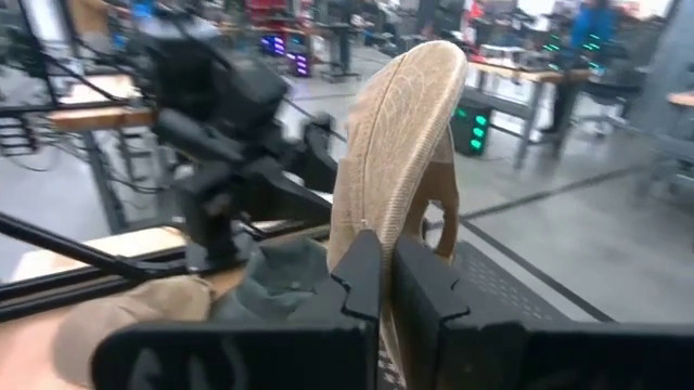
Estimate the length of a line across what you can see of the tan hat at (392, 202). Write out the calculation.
Physical size ~ 5.1 cm
Edges: (334, 197), (457, 209)
Apparent size = sqrt((457 - 334)**2 + (209 - 197)**2) = 124 px
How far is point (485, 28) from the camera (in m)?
3.45
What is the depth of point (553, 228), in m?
2.33
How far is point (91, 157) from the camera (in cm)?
160.2
